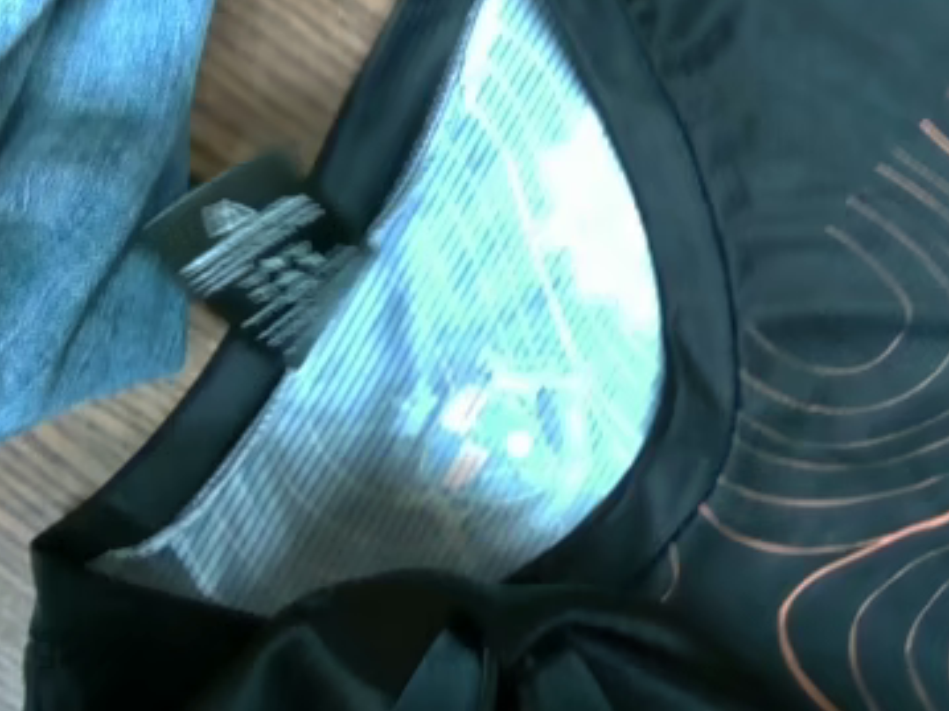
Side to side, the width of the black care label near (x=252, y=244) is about 0.028 m.
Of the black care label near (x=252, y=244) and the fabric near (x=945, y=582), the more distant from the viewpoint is the fabric.
